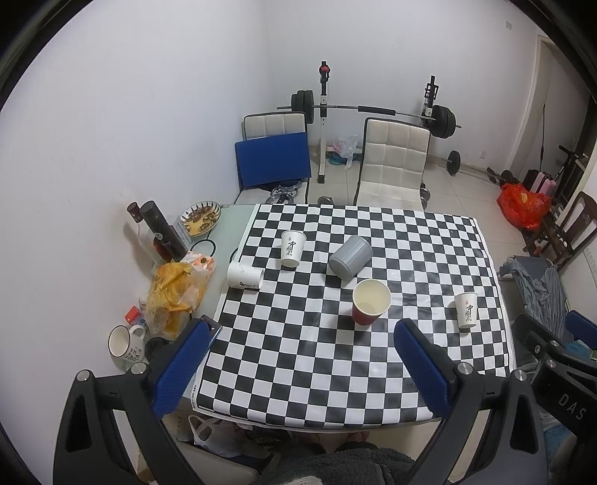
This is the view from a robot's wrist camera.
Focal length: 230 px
If you widened the canvas to add room next to the white paper cup seen at x=244, y=275 on the side away from the red cup seen at x=370, y=301, which edge would you extend, right or left?

Left

If you numbered the grey cup seen at x=350, y=257 and the mug from right to left, which would get number 1: the mug or the grey cup seen at x=350, y=257?

The grey cup

If the grey cup seen at x=350, y=257 tows the mug behind it, which way is the pair heading in the image, right or left?

Right

